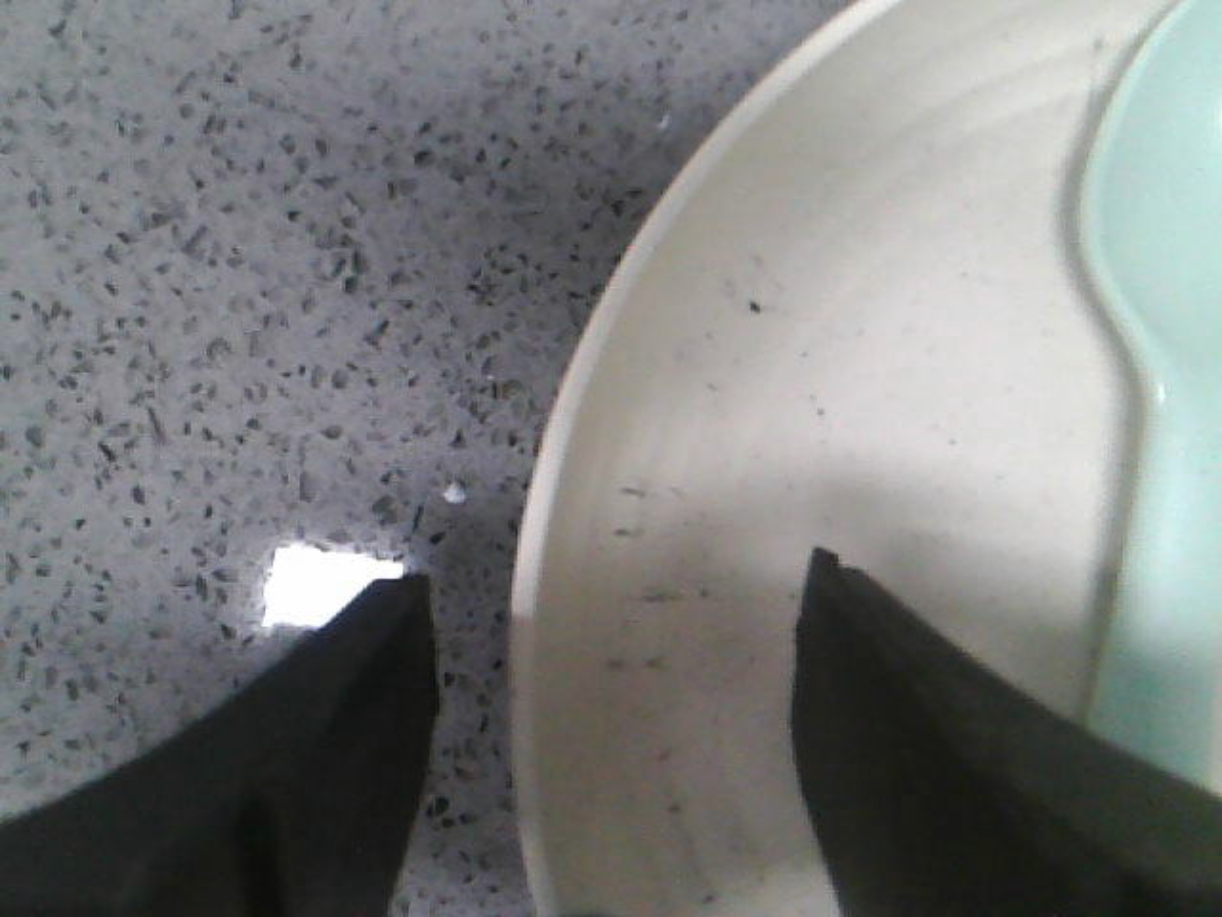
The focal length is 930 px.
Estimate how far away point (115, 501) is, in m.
0.138
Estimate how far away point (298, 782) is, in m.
0.077
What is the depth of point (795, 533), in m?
0.137
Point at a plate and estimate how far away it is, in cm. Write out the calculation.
Location: (850, 352)
Opposite edges: (546, 433), (1124, 480)
Span in pixels = sqrt((1124 - 546)^2 + (480 - 433)^2) = 580 px
Physical span: about 8.4 cm
Depth = focal length * physical span / span in pixels = 930 * 8.4 / 580 = 13.5 cm
